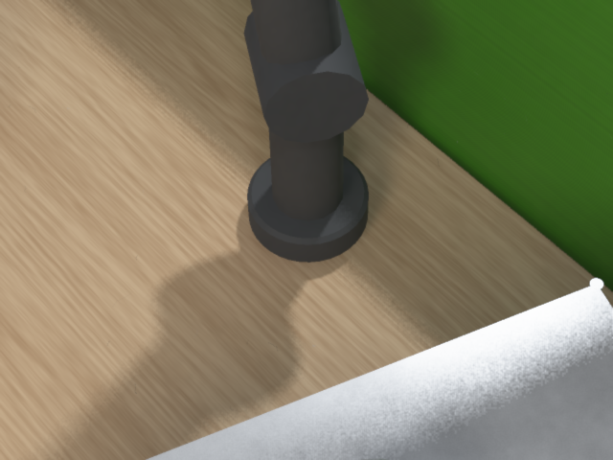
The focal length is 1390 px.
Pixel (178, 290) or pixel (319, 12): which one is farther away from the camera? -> Pixel (178, 290).
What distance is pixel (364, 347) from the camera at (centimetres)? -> About 116.5 cm.
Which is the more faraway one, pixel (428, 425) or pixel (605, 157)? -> Pixel (605, 157).
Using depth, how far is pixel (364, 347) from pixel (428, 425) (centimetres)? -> About 27.0 cm.
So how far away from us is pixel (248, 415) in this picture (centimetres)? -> About 113.0 cm.
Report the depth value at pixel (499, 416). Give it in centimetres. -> About 90.1 cm.
